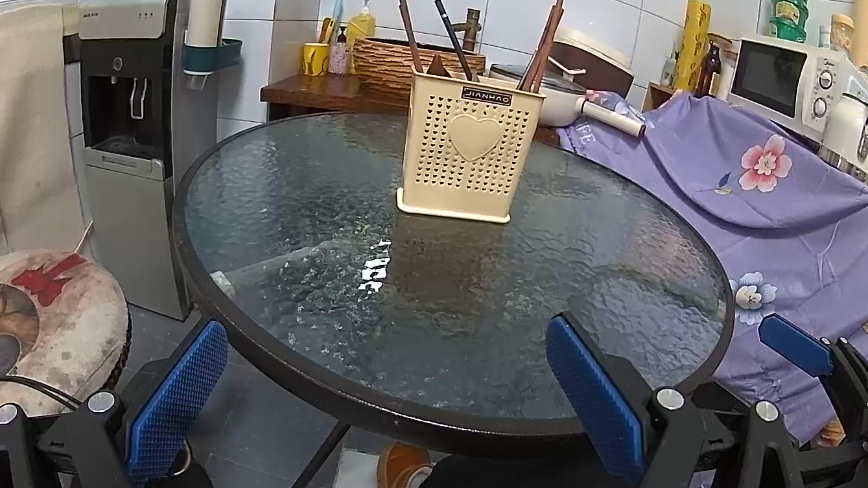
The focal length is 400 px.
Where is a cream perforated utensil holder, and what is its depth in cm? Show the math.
Location: (469, 134)
Edge pixels: (406, 139), (526, 156)
Size in the image = √((526 - 406)² + (156 - 139)²) = 121 px
Actual size ≈ 13.3 cm
Distance = focal length × actual size / size in the image = 400 × 13.3 / 121 = 44.0 cm
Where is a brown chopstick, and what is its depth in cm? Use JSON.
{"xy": [404, 11], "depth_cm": 39.2}
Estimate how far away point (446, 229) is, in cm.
42.8
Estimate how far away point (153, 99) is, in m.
0.813
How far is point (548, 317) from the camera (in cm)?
31.0
